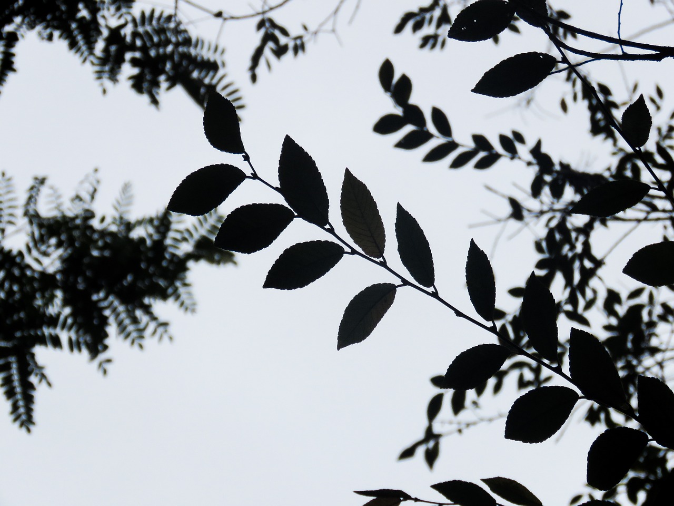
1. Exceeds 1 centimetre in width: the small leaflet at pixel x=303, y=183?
Yes
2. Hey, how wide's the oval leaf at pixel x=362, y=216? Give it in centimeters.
2
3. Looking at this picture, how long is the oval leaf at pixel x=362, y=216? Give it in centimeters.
5
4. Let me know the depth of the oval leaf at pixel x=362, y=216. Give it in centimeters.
33
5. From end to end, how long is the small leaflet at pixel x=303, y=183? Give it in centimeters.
5
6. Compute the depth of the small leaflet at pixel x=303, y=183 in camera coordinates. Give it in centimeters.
31
